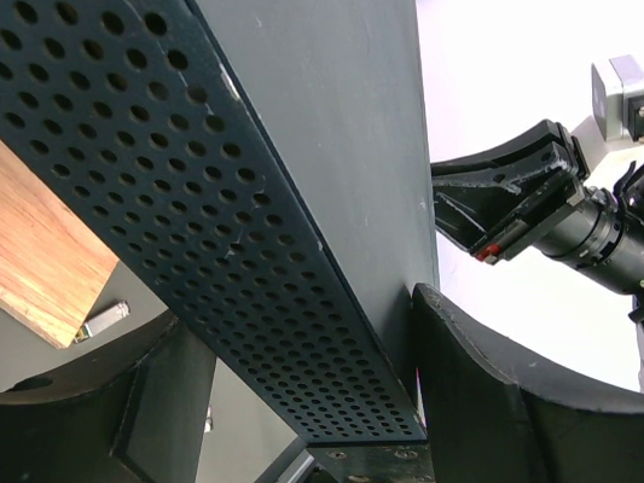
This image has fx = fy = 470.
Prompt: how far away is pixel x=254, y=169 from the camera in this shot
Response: About 7.3 cm

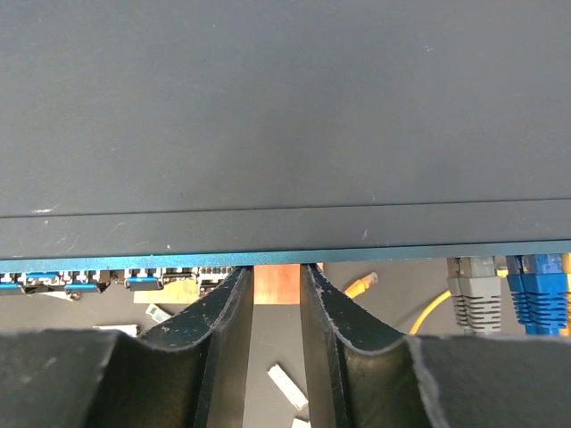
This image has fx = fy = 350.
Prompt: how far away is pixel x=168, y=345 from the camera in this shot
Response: About 6.3 cm

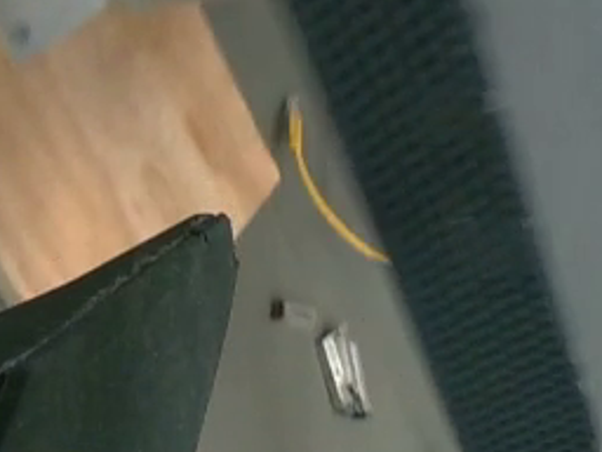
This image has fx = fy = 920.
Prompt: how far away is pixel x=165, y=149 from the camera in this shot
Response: About 57.4 cm

